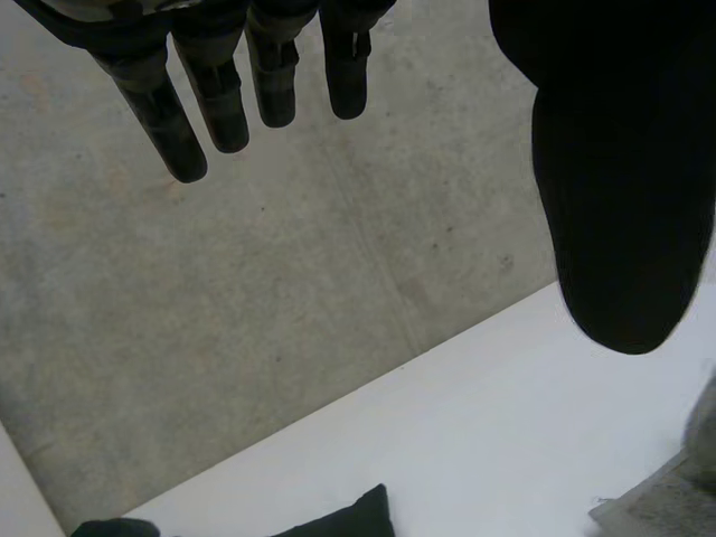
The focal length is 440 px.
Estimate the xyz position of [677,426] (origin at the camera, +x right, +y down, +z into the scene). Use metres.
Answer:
(0.237, 0.115, 0.324)

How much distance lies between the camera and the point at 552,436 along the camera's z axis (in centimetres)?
37.4

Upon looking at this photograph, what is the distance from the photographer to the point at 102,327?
2.013 ft

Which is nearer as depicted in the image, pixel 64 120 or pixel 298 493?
pixel 298 493

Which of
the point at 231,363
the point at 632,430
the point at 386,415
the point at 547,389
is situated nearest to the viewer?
the point at 632,430

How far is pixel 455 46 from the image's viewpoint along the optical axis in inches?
29.33

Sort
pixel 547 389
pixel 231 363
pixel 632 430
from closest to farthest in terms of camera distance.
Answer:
pixel 632 430, pixel 547 389, pixel 231 363

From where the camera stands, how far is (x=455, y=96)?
745mm

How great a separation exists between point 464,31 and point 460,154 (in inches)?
8.40

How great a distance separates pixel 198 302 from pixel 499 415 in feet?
1.45

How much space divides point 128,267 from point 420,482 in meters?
0.49

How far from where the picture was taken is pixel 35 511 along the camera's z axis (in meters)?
0.56

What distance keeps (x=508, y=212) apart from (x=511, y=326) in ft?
0.71

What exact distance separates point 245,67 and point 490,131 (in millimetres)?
418

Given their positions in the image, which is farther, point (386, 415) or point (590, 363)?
point (386, 415)

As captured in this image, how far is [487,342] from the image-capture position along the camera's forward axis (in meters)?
0.65

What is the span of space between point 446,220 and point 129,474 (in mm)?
620

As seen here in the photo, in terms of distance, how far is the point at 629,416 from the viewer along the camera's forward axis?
0.36 metres

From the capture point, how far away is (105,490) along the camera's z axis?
616 mm

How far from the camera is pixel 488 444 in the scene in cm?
40.3

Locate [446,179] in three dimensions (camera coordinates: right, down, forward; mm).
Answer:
(148, -157, 742)

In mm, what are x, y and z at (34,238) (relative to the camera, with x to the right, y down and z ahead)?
(-442, -46, 592)

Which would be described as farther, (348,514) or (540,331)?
(540,331)
